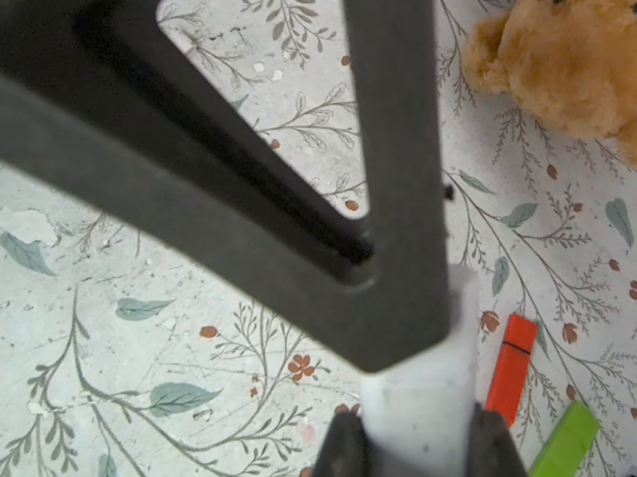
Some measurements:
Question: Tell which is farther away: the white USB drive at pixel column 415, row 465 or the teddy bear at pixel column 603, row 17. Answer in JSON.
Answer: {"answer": "teddy bear"}

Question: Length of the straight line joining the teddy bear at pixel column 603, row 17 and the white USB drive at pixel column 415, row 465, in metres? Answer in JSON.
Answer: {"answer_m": 0.254}

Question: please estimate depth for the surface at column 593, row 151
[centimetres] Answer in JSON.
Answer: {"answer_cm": 33.3}

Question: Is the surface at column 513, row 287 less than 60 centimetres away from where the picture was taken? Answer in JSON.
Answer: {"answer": true}

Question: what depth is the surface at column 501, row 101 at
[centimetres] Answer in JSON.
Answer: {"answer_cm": 33.1}

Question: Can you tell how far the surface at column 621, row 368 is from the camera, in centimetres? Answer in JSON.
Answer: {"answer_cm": 30.8}

